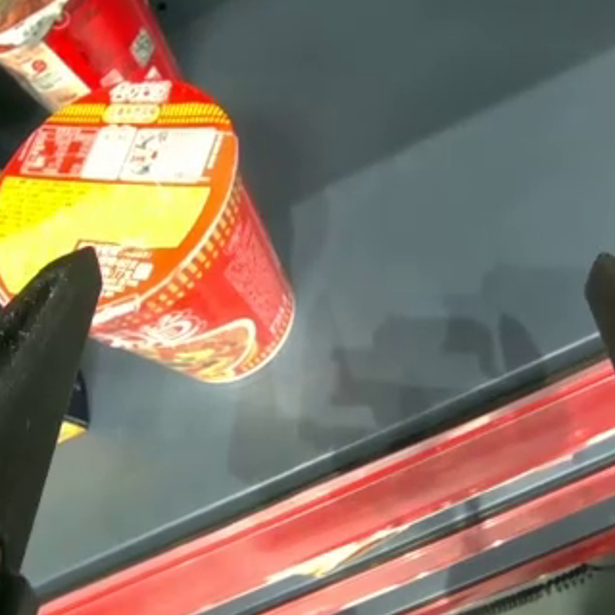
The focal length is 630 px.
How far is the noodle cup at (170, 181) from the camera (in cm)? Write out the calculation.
Real span: about 8.8 cm
Edge pixels: (109, 342), (204, 95)
Span in pixels = sqrt((204 - 109)^2 + (342 - 95)^2) = 265 px
Distance = focal length * real span / span in pixels = 630 * 8.8 / 265 = 20.9 cm
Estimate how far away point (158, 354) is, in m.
0.234
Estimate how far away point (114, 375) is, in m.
0.301
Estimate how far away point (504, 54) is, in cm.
30.8
